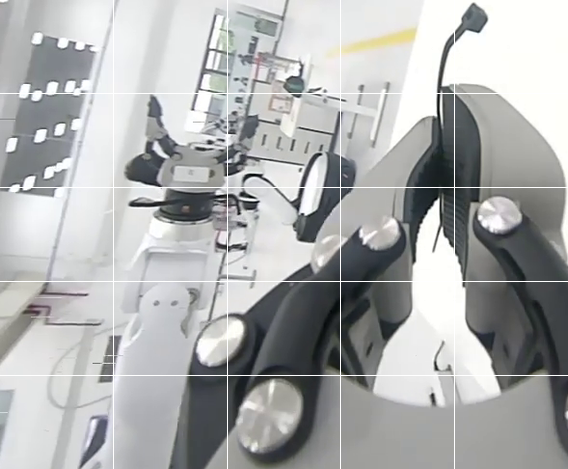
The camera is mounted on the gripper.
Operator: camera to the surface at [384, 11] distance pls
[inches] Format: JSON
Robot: {"result_in": 127.6}
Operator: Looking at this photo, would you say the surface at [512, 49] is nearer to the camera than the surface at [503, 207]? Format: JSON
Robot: {"result": false}
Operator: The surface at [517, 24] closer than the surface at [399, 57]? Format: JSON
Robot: {"result": true}
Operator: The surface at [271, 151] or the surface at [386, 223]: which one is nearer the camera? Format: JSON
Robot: {"result": "surface at [386, 223]"}
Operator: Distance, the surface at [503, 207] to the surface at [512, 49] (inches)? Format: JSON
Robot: {"result_in": 18.9}
